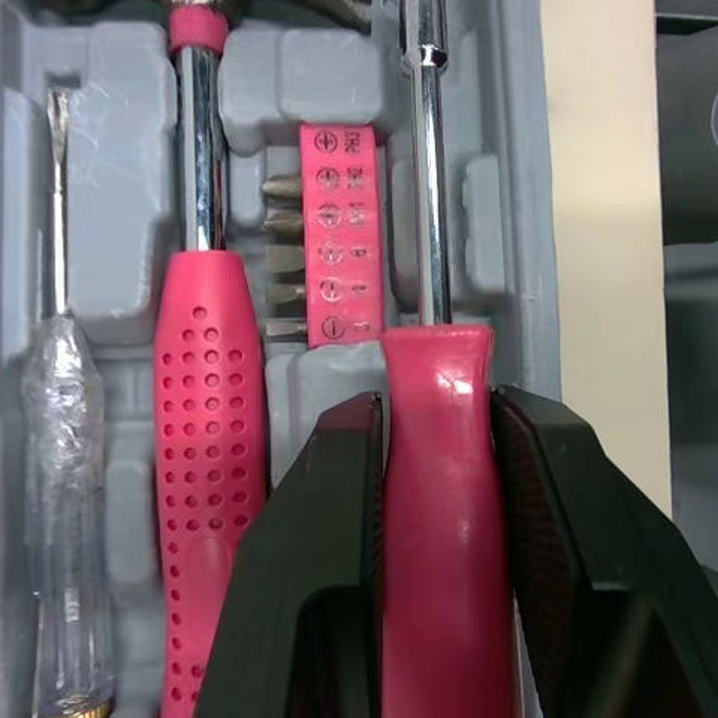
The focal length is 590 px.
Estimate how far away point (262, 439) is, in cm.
12.2
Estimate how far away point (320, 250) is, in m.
0.121
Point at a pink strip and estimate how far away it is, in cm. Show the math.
Position in the image: (196, 26)
Endpoints: (169, 29), (227, 31)
Apparent size = sqrt((227 - 169)^2 + (31 - 29)^2) = 58 px
True size: about 1.2 cm
Distance = focal length * true size / apparent size = 590 * 1.2 / 58 = 12.2 cm
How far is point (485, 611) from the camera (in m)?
0.083
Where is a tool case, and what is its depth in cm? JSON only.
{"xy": [296, 71], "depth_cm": 12.1}
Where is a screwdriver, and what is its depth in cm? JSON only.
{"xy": [74, 684], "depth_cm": 11.6}
